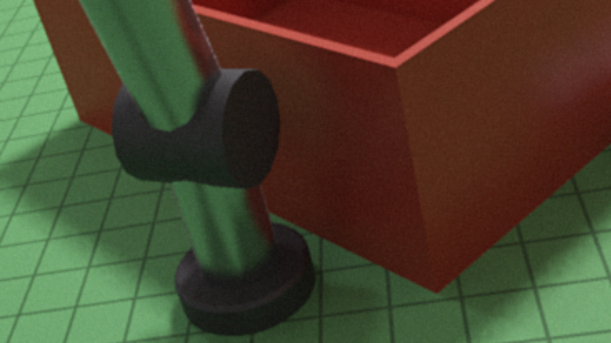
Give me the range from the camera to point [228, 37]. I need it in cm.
85.2 cm
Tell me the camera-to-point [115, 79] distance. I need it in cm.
108.1 cm
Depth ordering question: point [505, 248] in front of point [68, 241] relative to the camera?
yep
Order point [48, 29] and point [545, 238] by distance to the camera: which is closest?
point [545, 238]
